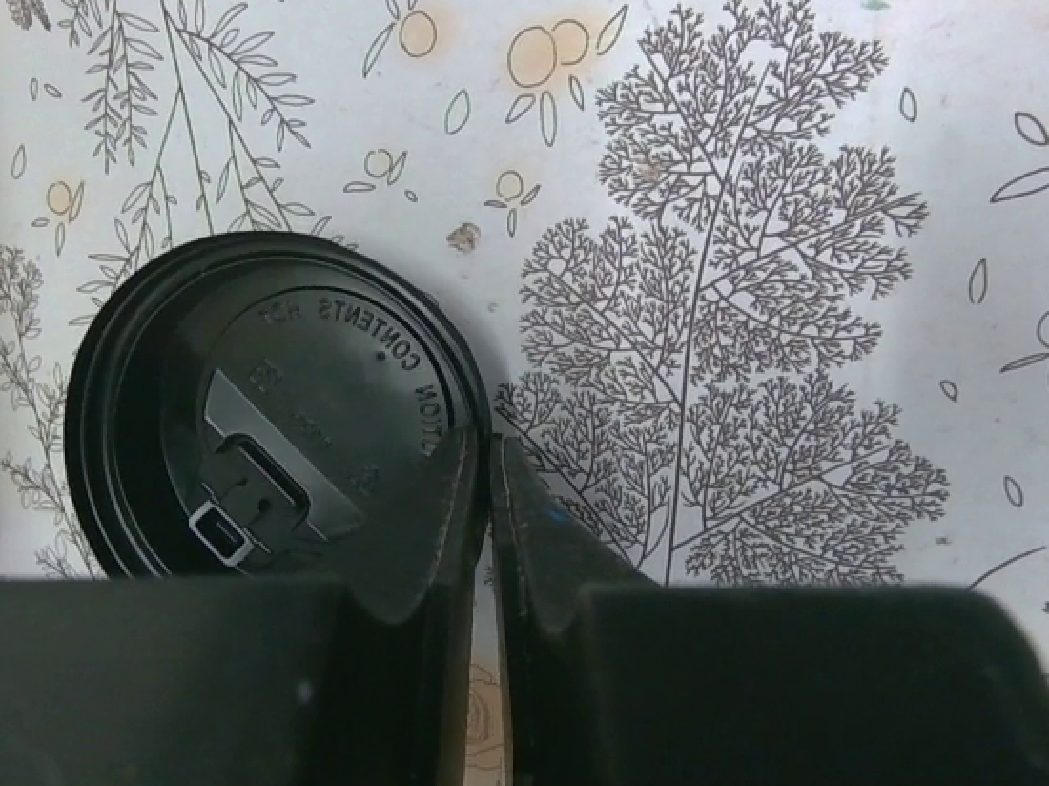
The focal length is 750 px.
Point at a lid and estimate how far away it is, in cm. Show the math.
Pixel: (267, 382)
Opposite edges: (67, 403), (487, 403)
Size in pixels = 487 - 67 = 420 px
Physical size ~ 9.1 cm
Distance from the camera = focal length * physical size / size in pixels = 750 * 9.1 / 420 = 16.2 cm
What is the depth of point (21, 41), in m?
0.174
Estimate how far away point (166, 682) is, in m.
0.031
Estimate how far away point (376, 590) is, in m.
0.073
